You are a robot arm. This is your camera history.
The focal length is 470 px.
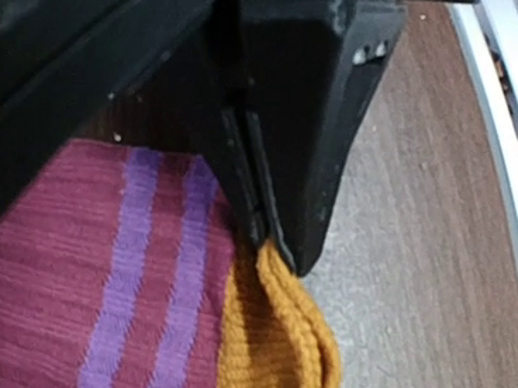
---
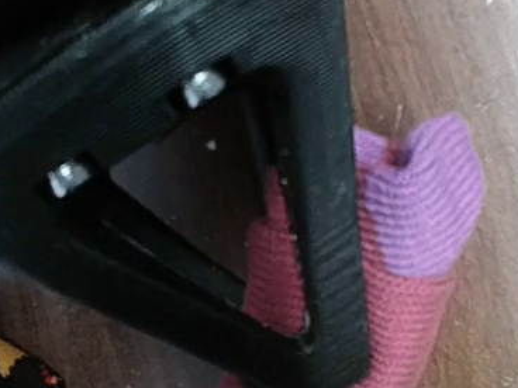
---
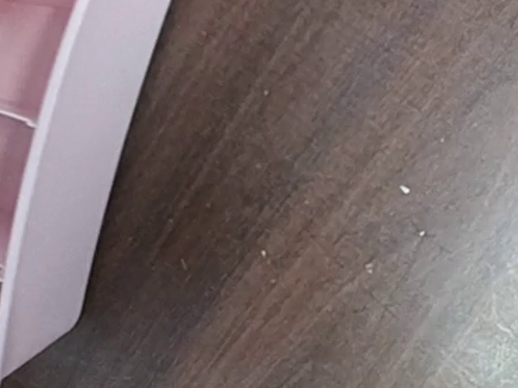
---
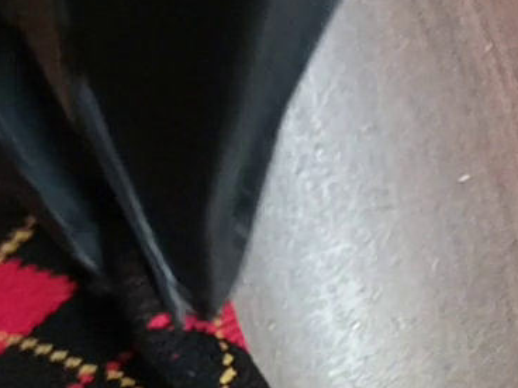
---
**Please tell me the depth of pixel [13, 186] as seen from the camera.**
approx. 61 millimetres

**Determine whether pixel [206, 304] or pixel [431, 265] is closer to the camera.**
pixel [206, 304]

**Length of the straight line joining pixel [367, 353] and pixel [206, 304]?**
approx. 56 millimetres

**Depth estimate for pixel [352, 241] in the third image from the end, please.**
approx. 74 millimetres

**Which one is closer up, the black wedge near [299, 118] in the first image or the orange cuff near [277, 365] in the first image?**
the black wedge

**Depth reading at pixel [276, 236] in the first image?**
approx. 121 millimetres

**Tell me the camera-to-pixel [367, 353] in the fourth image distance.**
approx. 111 millimetres

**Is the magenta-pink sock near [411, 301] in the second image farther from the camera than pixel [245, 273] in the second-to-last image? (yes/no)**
no

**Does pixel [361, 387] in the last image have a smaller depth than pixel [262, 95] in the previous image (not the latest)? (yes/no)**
yes

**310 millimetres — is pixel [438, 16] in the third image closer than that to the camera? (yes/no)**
yes

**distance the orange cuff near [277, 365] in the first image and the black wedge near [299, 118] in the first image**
approx. 63 millimetres

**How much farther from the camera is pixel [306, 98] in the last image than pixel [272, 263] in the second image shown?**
25 millimetres

